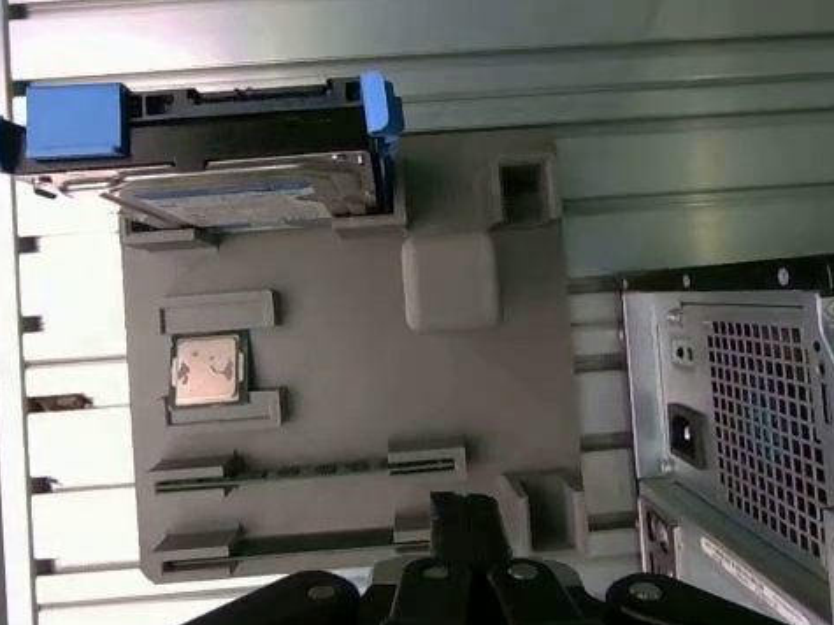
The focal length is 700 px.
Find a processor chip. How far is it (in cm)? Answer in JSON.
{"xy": [208, 369], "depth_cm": 32.7}
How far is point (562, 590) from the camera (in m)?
0.105
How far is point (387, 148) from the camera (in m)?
0.208
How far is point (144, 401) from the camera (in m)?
0.333
